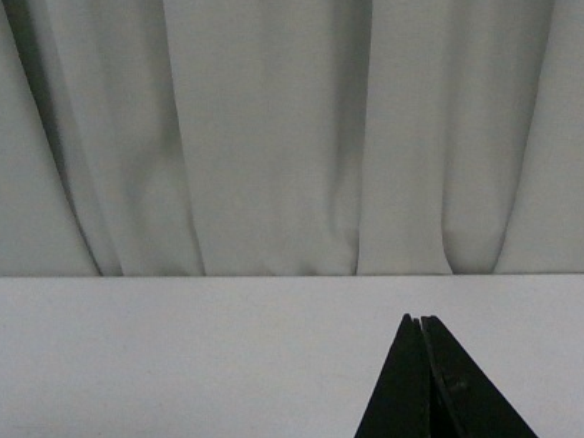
[request] From where this photo was taken, how far away is the curtain at <321, 62>? Round it.
[reply] It's roughly 16 inches from the lens.
[request] Depth of the point at <271, 80> from the viewer? Round it.
[reply] About 16 inches from the camera.
[request] Tell me how far into the scene the point at <206, 168> sits, measured from the camera. Round it.
[reply] The camera is 18 inches from the point at <206, 168>.
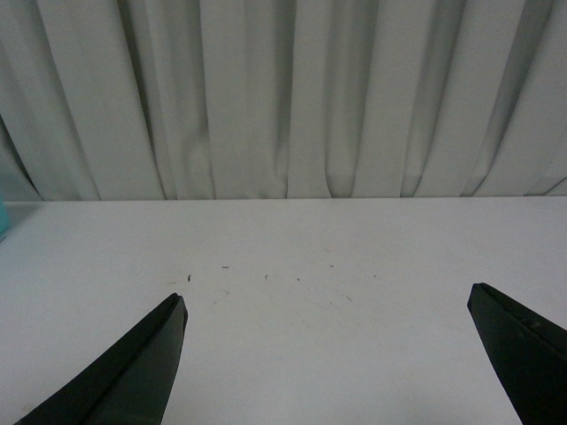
[request] From where this photo was taken, how far away is the bin at <3, 220>? Round it.
[reply] It's roughly 23 inches from the lens.
[request] Depth of the point at <14, 144> from the viewer? Round it.
[reply] About 24 inches from the camera.
[request] Tell me how far into the scene the point at <198, 216> sits, measured from the camera. Round it.
[reply] The camera is 25 inches from the point at <198, 216>.
